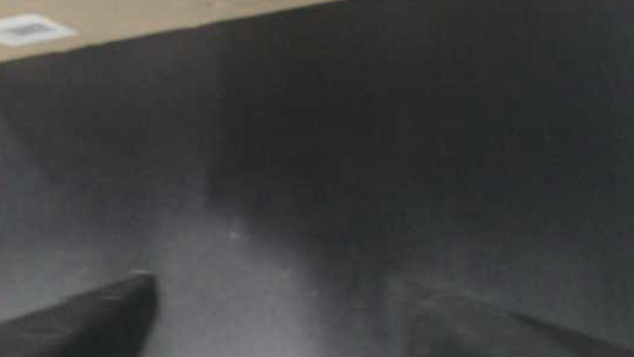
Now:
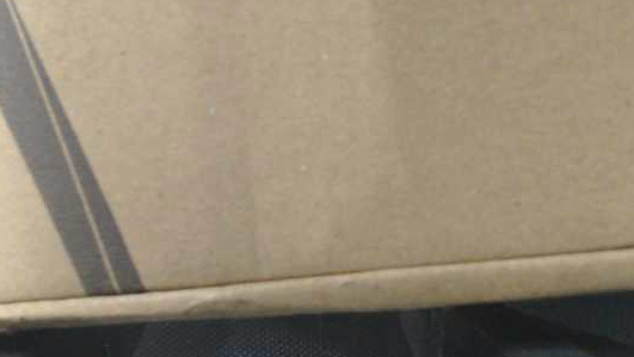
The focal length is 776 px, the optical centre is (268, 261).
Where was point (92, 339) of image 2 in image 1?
on the gripper
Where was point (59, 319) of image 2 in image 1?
moved
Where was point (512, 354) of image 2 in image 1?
on the gripper
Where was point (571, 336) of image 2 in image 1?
on the gripper
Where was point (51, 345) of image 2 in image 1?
on the gripper
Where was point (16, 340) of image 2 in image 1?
on the gripper
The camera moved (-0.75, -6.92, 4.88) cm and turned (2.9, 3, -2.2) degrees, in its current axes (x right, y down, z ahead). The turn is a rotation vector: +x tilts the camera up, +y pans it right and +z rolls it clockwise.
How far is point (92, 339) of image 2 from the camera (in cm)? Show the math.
Same point in image 1: it moves with the camera, so can't triangulate
Estimated depth ≈ 12.6 cm
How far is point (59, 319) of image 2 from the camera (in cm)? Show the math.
Same point in image 1: it moved, so can't triangulate
Estimated depth ≈ 9.4 cm
